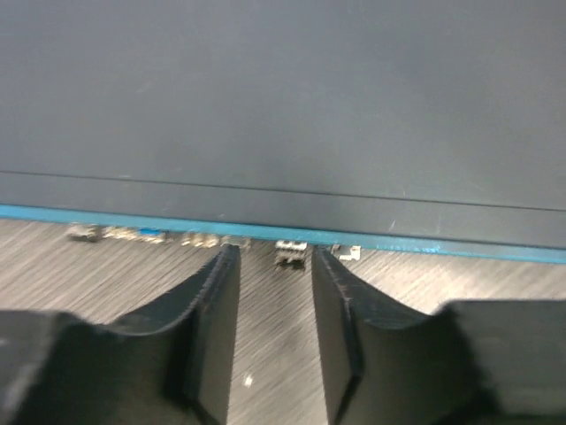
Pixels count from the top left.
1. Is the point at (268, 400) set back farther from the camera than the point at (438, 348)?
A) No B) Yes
B) Yes
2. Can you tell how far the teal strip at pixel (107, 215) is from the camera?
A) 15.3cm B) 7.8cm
A) 15.3cm
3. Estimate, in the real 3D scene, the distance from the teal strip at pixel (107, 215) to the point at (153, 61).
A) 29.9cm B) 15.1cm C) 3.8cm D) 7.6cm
D) 7.6cm
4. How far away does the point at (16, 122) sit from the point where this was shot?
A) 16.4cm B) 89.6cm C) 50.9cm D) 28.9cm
A) 16.4cm
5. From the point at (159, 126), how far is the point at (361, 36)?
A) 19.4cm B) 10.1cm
B) 10.1cm
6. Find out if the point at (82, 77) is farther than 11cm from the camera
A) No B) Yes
B) Yes
